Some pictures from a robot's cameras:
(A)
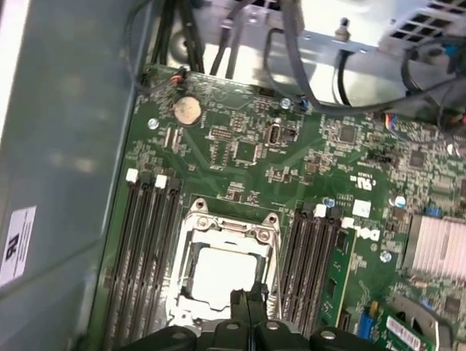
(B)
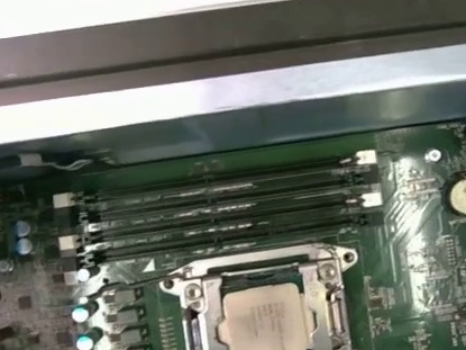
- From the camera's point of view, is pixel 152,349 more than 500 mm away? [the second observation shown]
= no
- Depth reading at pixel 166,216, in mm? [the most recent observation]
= 233
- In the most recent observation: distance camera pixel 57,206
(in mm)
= 220
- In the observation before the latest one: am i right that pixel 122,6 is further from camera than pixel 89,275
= no
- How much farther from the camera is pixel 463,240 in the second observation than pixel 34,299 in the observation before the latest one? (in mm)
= 76
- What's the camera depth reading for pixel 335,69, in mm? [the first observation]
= 261
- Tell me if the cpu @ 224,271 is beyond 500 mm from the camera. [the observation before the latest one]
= no
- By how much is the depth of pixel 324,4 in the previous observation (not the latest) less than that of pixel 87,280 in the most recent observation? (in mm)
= 72
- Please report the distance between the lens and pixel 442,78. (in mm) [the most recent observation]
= 82
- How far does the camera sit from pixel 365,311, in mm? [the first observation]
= 249
